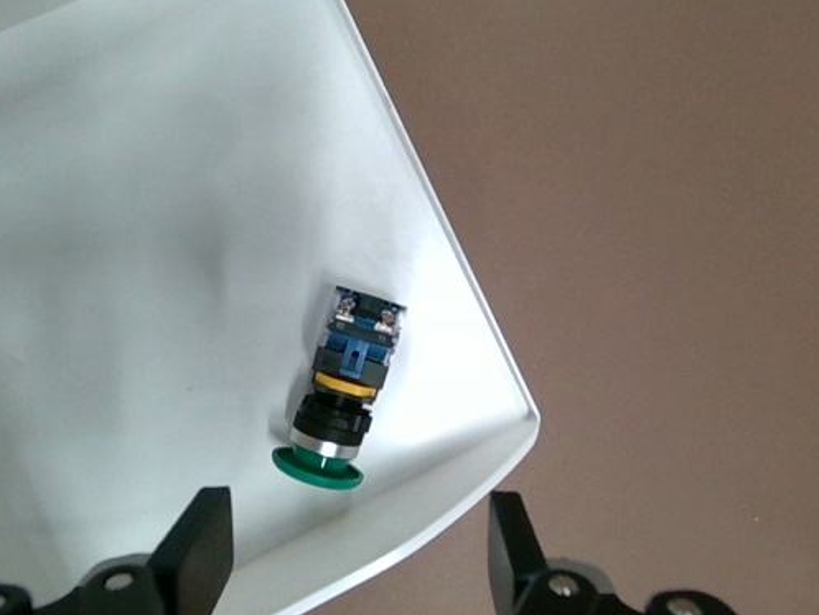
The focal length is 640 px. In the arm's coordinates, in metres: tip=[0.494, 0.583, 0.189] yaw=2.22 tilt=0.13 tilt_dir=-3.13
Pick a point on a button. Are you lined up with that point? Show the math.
Button: at (345, 386)
Going straight down, the gripper lands at: (358, 428)
Error right in the image ≈ -0.005 m
Error up in the image ≈ 0.019 m
Image right, in the arm's axes = (cos(yaw), sin(yaw)) = (cos(2.22), sin(2.22)) = (-0.605, 0.797)
Image up, in the arm's axes = (-sin(yaw), cos(yaw)) = (-0.797, -0.605)
Move = error right × image right + error up × image up = -0.005 × (-0.605, 0.797) + 0.019 × (-0.797, -0.605) = (-0.012, -0.015) m
Goal = tip + move = (0.494, 0.583) + (-0.012, -0.015) = (0.482, 0.568) m
Distance to move = √((-0.012)² + (-0.015)²) = 0.019 m
Lined up (within 0.02 m)? 0.019 < 0.02, so yes
